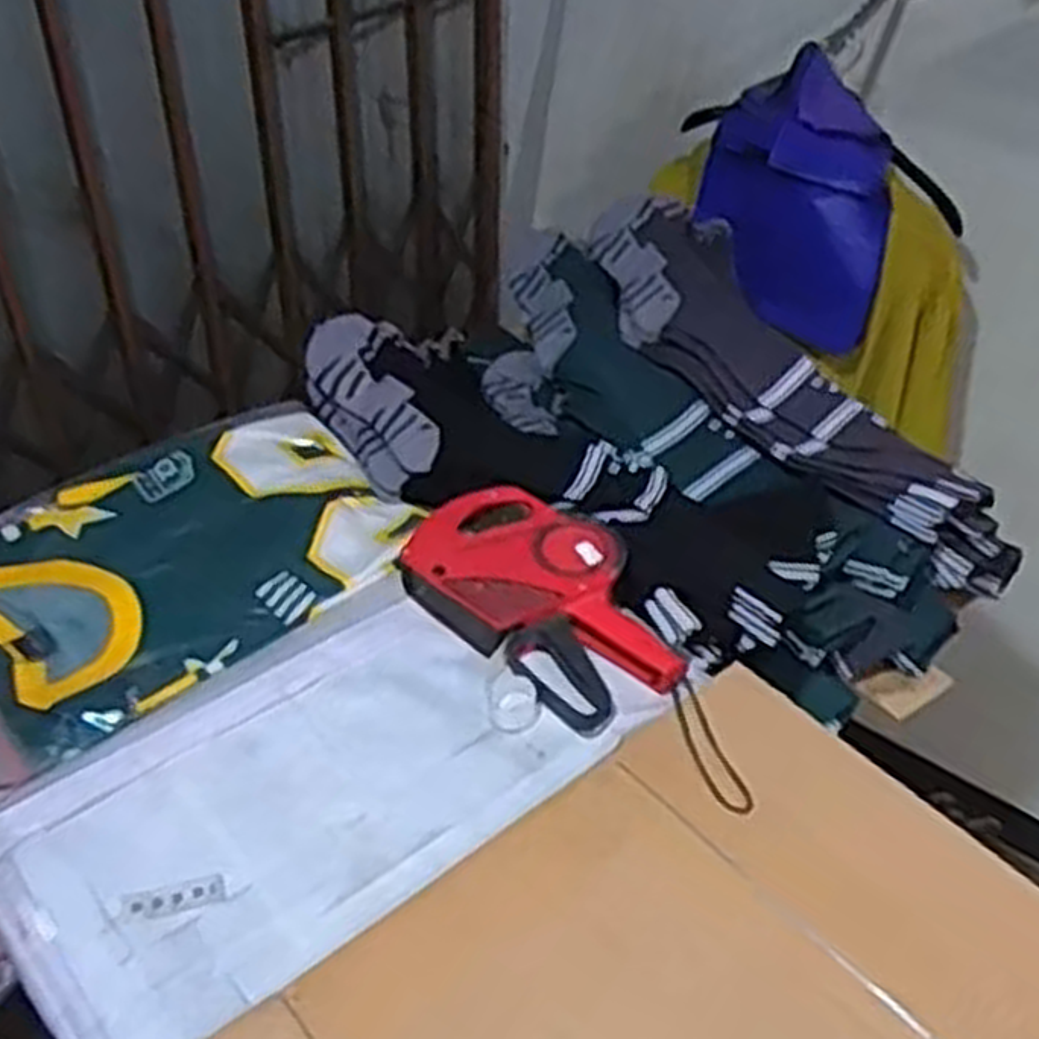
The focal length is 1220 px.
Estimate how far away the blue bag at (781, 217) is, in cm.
150.1
